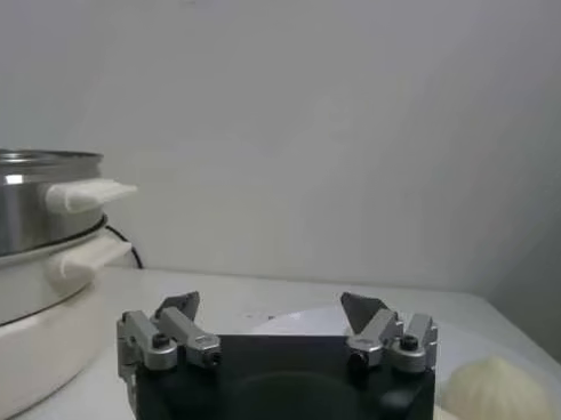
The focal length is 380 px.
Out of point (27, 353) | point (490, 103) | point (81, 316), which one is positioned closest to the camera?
point (27, 353)

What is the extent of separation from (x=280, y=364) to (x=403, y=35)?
1.903 ft

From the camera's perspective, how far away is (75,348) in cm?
35.0

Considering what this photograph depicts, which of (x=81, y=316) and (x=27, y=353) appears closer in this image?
(x=27, y=353)

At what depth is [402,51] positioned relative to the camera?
0.589 m

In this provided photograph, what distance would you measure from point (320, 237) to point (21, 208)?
0.464 metres

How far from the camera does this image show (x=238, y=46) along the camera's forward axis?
610 mm

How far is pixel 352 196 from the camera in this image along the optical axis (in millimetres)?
633

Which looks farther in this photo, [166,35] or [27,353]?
[166,35]

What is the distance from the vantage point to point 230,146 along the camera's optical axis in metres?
0.638

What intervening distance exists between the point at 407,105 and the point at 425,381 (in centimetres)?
53.4

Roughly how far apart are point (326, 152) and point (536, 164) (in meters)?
0.321

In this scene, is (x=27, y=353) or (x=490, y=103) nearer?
(x=27, y=353)

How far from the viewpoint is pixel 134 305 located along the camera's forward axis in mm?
545

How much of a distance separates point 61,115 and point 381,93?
1.826 feet

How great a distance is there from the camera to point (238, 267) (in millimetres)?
670

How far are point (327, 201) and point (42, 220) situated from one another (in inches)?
17.39

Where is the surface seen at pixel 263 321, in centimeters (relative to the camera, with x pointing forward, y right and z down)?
(52.0, -2.5, 15.5)

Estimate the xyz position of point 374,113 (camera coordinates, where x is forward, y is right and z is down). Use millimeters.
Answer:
(607, 148, -154)

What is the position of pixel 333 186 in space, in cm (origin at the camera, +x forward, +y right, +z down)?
(63.3, 8.6, -3.9)

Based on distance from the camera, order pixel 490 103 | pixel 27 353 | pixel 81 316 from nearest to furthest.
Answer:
pixel 27 353 < pixel 81 316 < pixel 490 103

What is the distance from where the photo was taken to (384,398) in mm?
128

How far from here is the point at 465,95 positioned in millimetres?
591
